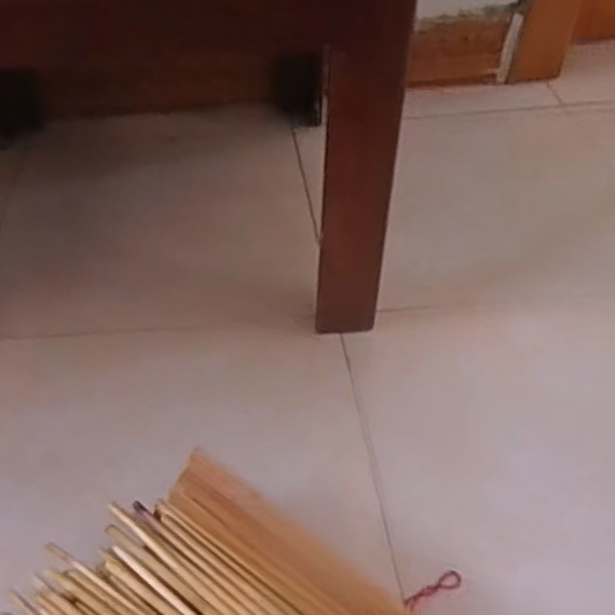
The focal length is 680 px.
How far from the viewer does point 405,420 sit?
2.523 feet

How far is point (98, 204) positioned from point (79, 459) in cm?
45.9

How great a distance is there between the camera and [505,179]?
109.3cm

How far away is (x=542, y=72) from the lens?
1302 millimetres

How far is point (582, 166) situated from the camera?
1124 millimetres

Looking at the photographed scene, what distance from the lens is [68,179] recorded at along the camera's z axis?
1.061 meters

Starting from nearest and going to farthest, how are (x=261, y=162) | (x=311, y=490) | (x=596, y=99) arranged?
(x=311, y=490) → (x=261, y=162) → (x=596, y=99)

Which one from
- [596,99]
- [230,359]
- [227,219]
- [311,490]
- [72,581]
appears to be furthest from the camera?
[596,99]

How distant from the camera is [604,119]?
123.7cm

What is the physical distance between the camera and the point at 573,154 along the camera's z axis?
1.148 m

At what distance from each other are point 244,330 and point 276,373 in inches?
3.30

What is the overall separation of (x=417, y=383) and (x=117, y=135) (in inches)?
28.89

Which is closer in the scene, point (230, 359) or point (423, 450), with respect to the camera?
point (423, 450)

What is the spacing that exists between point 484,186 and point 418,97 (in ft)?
0.910

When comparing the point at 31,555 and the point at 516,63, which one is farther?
the point at 516,63

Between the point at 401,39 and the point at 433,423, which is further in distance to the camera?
the point at 433,423

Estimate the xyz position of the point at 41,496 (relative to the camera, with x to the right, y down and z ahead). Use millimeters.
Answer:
(-271, 194, 662)

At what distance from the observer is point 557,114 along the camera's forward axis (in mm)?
1245

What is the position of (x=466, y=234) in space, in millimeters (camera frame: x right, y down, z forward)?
(220, -103, 989)

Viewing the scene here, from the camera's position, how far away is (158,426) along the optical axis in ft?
2.446

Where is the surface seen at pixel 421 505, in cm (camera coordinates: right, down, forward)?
(11.1, 19.8, 69.8)

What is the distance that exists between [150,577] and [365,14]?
531 mm

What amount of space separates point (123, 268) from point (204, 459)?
0.406m
